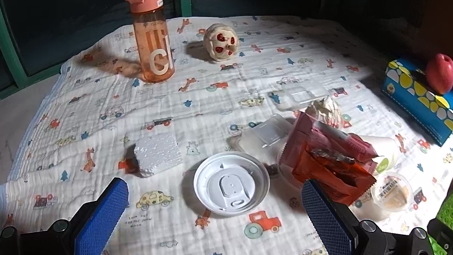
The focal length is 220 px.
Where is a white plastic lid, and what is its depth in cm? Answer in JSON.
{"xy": [231, 187], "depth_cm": 27.1}
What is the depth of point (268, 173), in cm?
28.7
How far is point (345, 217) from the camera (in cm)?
7.0
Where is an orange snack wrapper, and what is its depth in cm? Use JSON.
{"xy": [330, 169], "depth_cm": 20.9}
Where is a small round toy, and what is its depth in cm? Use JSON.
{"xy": [221, 43], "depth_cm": 46.9}
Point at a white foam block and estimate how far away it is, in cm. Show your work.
Pixel: (157, 154)
Endpoints: (136, 160), (179, 146)
Apparent size = √((179 - 136)² + (160 - 146)²) = 45 px
Physical size ≈ 6.3 cm
Depth = focal length × physical size / apparent size = 220 × 6.3 / 45 = 30.8 cm
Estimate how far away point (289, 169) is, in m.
0.288
